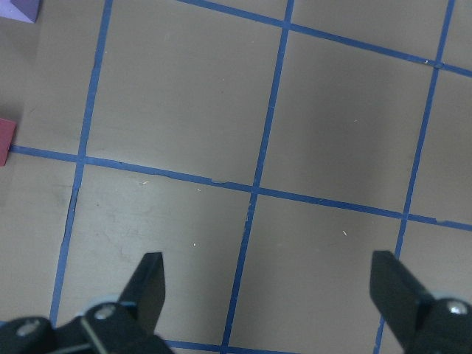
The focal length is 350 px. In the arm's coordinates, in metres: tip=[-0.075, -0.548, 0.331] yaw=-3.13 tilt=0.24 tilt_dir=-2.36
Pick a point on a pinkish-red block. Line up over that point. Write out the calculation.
Pinkish-red block: pixel (7, 125)
Where the gripper would land: (215, 194)
Error right in the picture: about -0.256 m
Error up in the picture: about 0.094 m
Picture right, in the arm's axes = (cos(yaw), sin(yaw)) = (cos(-3.13), sin(-3.13)) = (-1.000, -0.012)
Picture up, in the arm's axes = (-sin(yaw), cos(yaw)) = (0.012, -1.000)
Move = error right * picture right + error up * picture up = -0.256 * (-1.000, -0.012) + 0.094 * (0.012, -1.000) = (0.257, -0.091) m
Goal = tip + move = (-0.075, -0.548) + (0.257, -0.091) = (0.182, -0.639) m
Distance to move = sqrt(0.257^2 + (-0.091)^2) = 0.273 m
Lined up before the move (within 0.02 m)? 0.273 >= 0.02, so no
